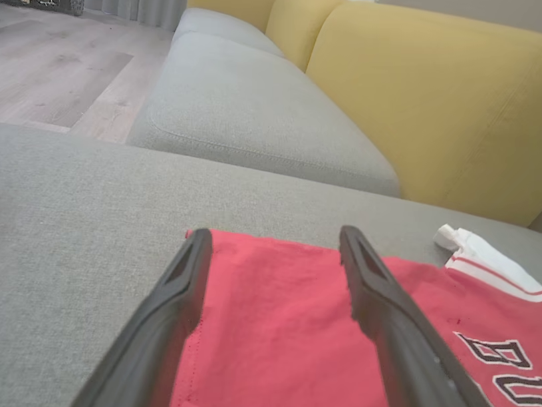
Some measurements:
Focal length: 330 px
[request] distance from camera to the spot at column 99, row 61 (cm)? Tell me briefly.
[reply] I'd estimate 181.5 centimeters.
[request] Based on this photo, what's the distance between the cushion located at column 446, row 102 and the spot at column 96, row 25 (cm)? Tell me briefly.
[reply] That's roughly 279.8 centimeters.
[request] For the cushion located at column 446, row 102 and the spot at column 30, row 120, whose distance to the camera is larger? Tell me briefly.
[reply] It would be the spot at column 30, row 120.
